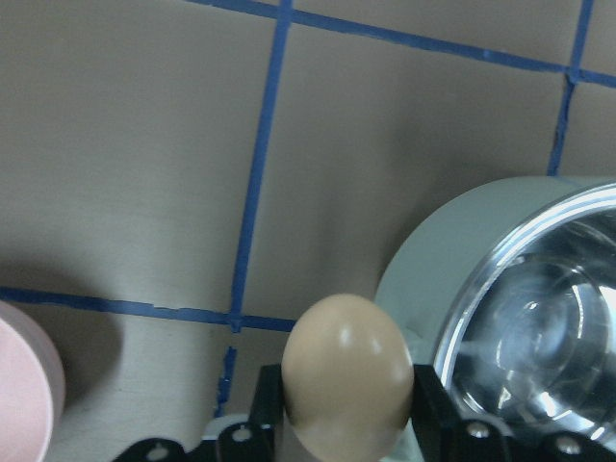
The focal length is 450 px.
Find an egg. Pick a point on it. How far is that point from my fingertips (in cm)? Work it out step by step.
Where the fingertips would meet: pixel (345, 392), depth ~ 16.0 cm
Egg: pixel (347, 365), depth ~ 13.0 cm
Ahead = object depth - fingertip depth = 13.0 - 16.0 = -3.0 cm
Right of the fingertips ~ -0.2 cm
Down from the fingertips ~ -1.9 cm
Total distance = sqrt(ahead**2 + right**2 + down**2) = sqrt((-3.0)**2 + (-0.2)**2 + (-1.9)**2) = 3.6 cm
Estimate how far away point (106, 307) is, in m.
0.338
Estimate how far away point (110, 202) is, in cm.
33.3
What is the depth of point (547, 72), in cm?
36.6
